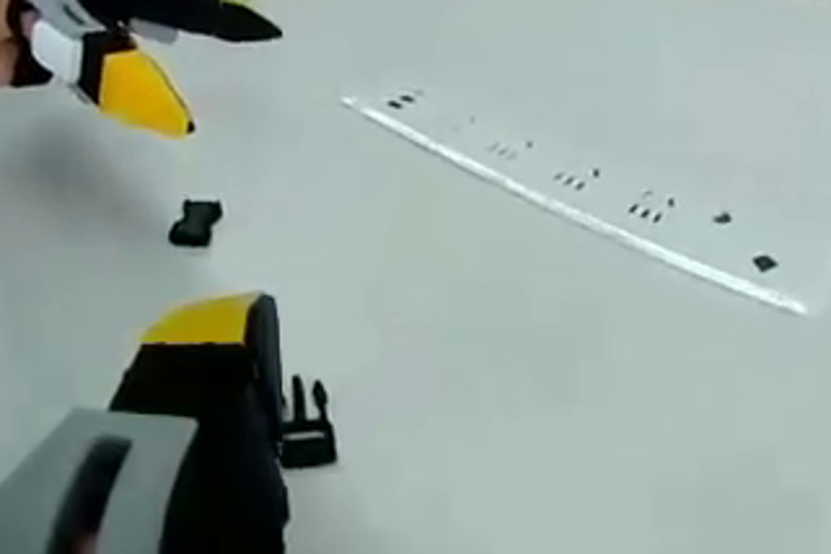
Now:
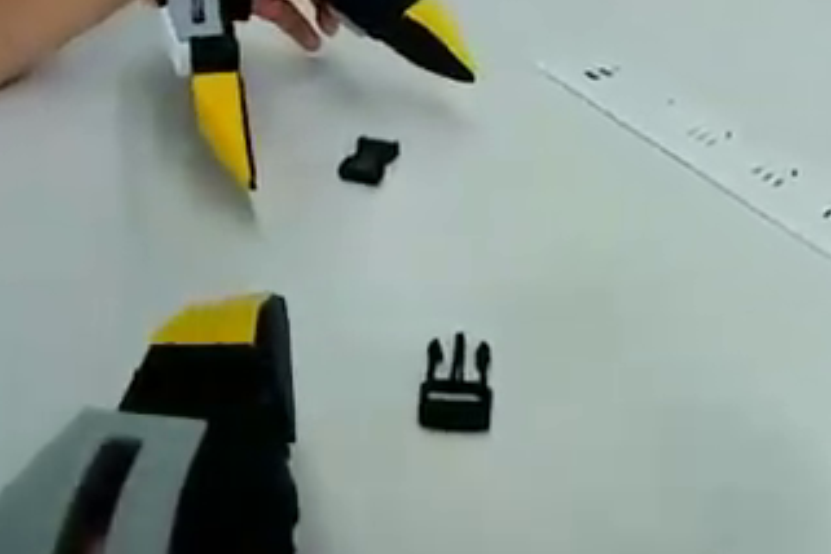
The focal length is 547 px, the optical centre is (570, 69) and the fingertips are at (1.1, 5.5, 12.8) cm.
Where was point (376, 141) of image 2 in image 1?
[200, 202]
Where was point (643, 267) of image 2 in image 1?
[456, 289]
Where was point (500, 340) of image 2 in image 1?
[336, 378]
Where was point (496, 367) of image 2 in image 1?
[332, 403]
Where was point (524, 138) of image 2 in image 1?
[336, 176]
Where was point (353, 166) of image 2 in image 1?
[182, 231]
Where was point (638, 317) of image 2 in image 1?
[458, 337]
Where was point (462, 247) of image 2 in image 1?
[289, 294]
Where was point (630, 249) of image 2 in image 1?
[443, 273]
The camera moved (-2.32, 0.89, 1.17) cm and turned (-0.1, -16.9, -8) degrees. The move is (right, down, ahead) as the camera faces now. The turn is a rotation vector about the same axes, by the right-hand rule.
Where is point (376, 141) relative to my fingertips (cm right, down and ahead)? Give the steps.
Same point in image 1: (200, 202)
Lens distortion: too large to triangulate
Depth: about 23.6 cm
Right of the camera: about -8.8 cm
Down from the camera: about 3.2 cm
From the fingertips = (right, down, depth) - fingertips = (-8.8, 3.2, 23.6) - (1.1, 5.5, 12.8) = (-9.9, -2.3, 10.8) cm
Between the fingers? no
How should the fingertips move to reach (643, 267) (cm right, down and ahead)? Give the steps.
Same point in image 1: (456, 289)
Lens distortion: too large to triangulate
Depth: about 18.7 cm
Right of the camera: about 2.6 cm
Down from the camera: about 7.2 cm
From the fingertips = (right, down, depth) - fingertips = (2.6, 7.2, 18.7) - (1.1, 5.5, 12.8) = (1.5, 1.7, 5.9) cm
Between the fingers? no
